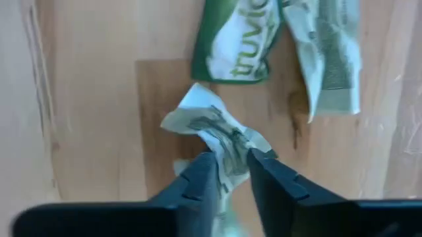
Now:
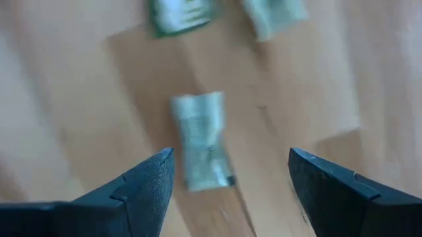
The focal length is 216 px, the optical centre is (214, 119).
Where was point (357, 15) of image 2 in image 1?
[411, 126]
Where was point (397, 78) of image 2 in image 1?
out of view
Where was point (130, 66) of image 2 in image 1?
[154, 97]
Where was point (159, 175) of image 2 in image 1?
on the gripper
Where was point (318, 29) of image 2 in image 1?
[365, 127]
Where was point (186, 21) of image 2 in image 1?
[233, 74]
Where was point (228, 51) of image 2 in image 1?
[264, 118]
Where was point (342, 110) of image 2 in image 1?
hidden
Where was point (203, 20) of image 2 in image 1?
[250, 78]
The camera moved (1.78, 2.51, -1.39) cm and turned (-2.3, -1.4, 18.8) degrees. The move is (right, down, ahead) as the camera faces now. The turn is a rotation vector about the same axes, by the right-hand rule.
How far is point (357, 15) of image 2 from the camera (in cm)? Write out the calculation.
In image 1: (411, 126)
Lens distortion: small
Without the rotation = (411, 126) rotated by (2.3, 1.4, -18.8) degrees = (412, 51)
Disparity in x = 412 − 357 = 55 px
Pixels from centre = 412 − 214 = 198 px
Depth = (focal length × move right − pixels from centre × move ahead) / disparity = (216 × 1.78 − 198 × (-1.39)) / 55 = (384.48 − (-275.22)) / 55 = 659.7 / 55 = 12.0 cm
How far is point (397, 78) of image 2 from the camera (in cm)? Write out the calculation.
In image 1: out of view, so can't triangulate
Depth by eye ≈ 13.0 cm
